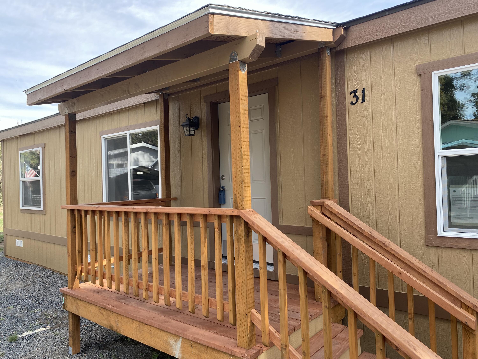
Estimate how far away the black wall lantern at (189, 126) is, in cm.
477.1
